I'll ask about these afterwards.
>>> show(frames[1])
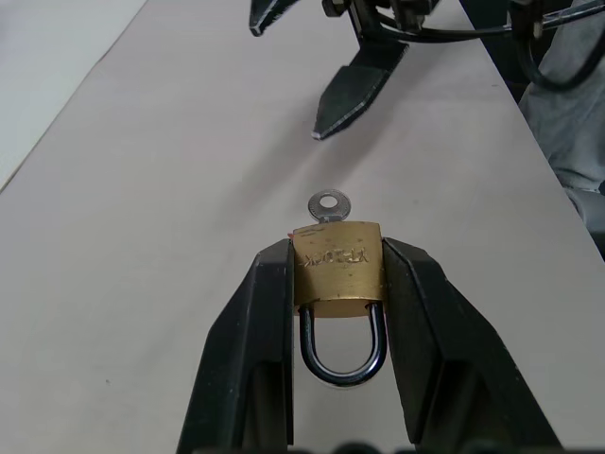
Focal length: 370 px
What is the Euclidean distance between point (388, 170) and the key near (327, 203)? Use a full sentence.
The distance separating point (388, 170) and the key near (327, 203) is roughly 0.125 meters.
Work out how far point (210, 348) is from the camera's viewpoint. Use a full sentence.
Seen from the camera, point (210, 348) lies at a depth of 0.066 meters.
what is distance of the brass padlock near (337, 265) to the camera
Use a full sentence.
The distance between the lens and the brass padlock near (337, 265) is 0.092 meters.
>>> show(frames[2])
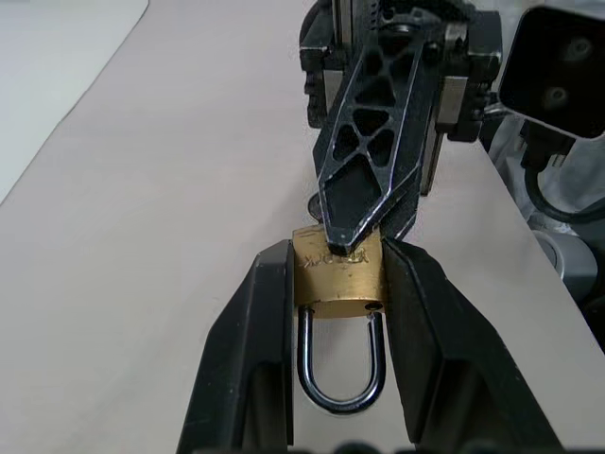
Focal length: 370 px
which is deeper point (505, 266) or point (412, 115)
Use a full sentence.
In this photo, of point (505, 266) and point (412, 115), the more distant one is point (505, 266).
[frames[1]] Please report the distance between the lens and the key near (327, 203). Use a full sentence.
Along the camera's viewing axis, the key near (327, 203) is 0.124 meters out.
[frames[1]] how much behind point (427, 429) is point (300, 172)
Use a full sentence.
Seen from the camera, point (300, 172) lies further off than point (427, 429) by about 0.175 meters.
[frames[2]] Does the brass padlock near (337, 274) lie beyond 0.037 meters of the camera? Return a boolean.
true
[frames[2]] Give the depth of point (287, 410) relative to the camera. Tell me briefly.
The camera sees point (287, 410) at a depth of 0.065 meters.
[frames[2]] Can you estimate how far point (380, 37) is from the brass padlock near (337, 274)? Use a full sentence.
As the crow flies, the brass padlock near (337, 274) to point (380, 37) is 0.072 meters.
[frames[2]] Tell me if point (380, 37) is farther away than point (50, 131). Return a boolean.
false
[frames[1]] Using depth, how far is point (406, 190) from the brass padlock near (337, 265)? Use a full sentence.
In the real scene, point (406, 190) and the brass padlock near (337, 265) are separated by 0.147 meters, point to point.
